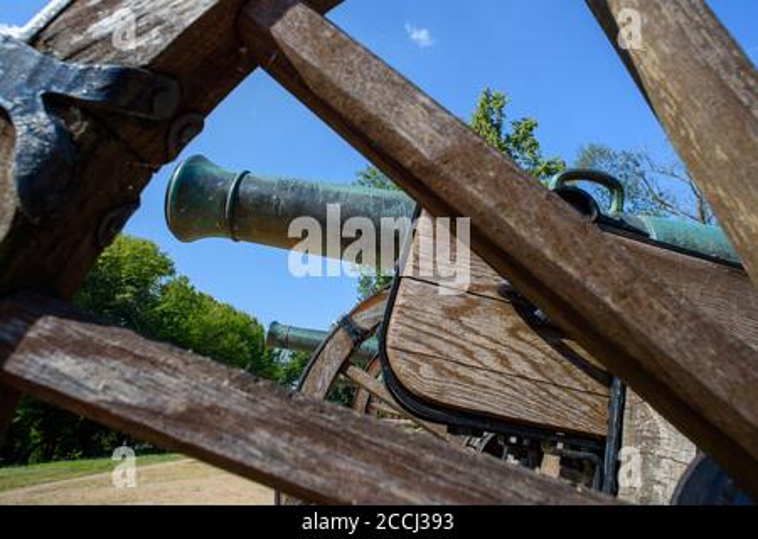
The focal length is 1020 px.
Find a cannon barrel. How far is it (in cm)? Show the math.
Location: (297, 197)
Edge pixels: (165, 202), (726, 238)
Size in pixels = √((726 - 165)² + (238 - 202)²) = 562 px
Actual size ≈ 125.0 cm
Distance = focal length × actual size / size in pixels = 1020 × 125.0 / 562 = 226.9 cm
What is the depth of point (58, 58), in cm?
109.4
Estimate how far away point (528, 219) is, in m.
1.07
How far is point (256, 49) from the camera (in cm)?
115.1
